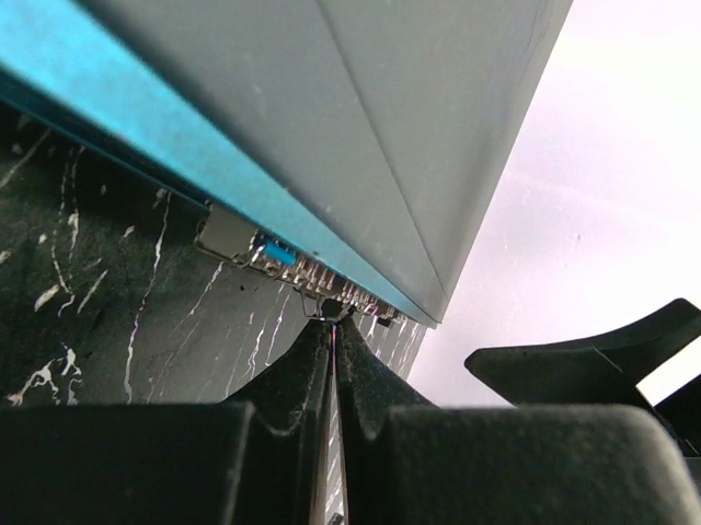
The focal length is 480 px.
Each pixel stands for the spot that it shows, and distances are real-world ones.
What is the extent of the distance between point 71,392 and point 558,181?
2.348 feet

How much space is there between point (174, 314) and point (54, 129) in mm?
56

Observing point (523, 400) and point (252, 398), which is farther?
point (523, 400)

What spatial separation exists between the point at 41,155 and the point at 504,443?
2.91 inches

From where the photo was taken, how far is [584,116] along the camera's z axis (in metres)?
0.69

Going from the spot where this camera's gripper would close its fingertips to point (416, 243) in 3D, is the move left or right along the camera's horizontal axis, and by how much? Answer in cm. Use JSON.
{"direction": "right", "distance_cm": 2.5}

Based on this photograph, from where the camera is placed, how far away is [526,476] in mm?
31

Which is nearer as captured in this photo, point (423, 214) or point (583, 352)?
point (423, 214)

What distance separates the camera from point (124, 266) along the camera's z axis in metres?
0.09

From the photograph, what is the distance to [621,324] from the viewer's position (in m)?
0.67

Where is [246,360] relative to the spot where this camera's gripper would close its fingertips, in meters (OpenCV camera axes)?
(-0.030, 0.015, 0.017)

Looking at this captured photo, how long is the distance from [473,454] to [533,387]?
0.792 feet

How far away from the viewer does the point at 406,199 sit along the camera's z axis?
0.11 meters

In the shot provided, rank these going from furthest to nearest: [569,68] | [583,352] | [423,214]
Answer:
1. [569,68]
2. [583,352]
3. [423,214]

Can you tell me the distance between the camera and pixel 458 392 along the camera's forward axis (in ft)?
2.41

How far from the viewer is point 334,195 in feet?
0.23

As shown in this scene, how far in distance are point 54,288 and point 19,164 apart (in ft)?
0.08

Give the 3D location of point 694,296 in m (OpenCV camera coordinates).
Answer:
(0.466, 0.047, 0.644)

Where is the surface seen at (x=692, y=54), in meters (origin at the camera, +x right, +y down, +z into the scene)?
(0.433, -0.264, 0.605)

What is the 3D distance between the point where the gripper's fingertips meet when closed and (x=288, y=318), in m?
0.04

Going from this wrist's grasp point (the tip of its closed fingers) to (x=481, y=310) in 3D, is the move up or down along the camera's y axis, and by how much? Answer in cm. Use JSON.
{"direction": "down", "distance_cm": 5.4}

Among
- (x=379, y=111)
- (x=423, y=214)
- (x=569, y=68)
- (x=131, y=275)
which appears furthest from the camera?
(x=569, y=68)

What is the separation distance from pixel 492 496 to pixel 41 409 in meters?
0.03

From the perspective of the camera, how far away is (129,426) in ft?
0.11

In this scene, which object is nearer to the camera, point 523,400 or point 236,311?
point 236,311

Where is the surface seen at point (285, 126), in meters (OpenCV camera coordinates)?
(-0.007, -0.015, 0.052)

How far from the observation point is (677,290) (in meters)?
0.65
